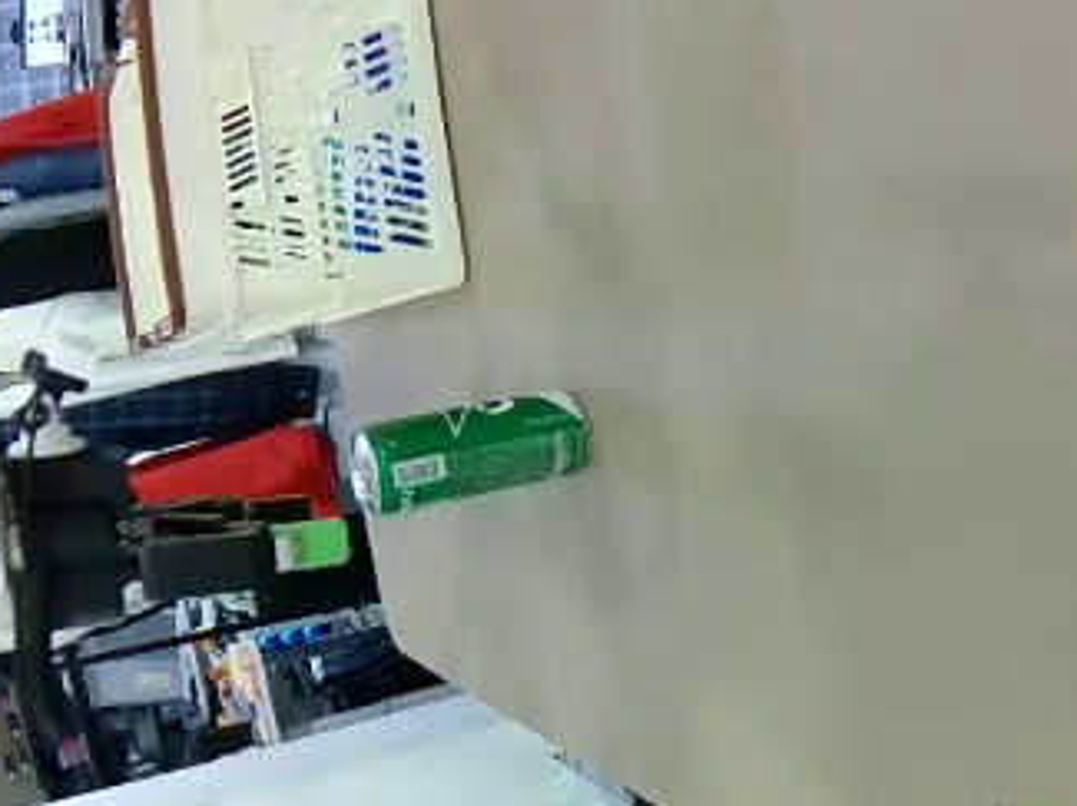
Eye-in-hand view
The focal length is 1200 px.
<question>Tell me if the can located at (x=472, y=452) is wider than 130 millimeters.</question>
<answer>Nope</answer>
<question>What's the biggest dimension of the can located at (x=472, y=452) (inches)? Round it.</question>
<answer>About 5 inches</answer>
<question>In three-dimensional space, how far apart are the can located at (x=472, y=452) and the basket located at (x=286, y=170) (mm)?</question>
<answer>About 254 millimeters</answer>
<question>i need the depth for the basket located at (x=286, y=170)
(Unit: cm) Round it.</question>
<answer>About 73 centimeters</answer>
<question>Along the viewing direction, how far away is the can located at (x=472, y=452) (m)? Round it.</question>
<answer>About 0.65 meters</answer>
